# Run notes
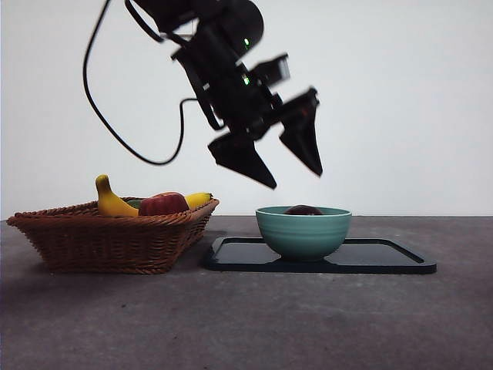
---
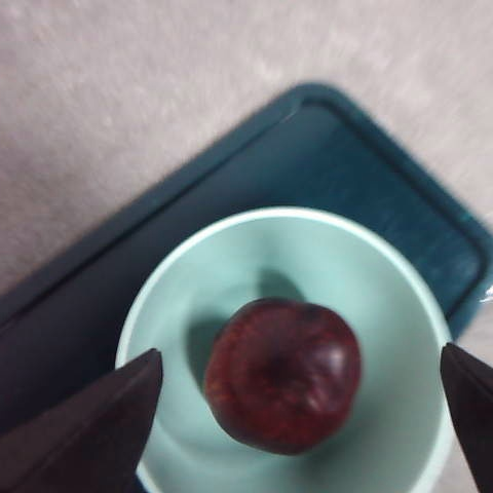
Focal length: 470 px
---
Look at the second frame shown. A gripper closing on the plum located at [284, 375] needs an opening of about 62 millimetres.
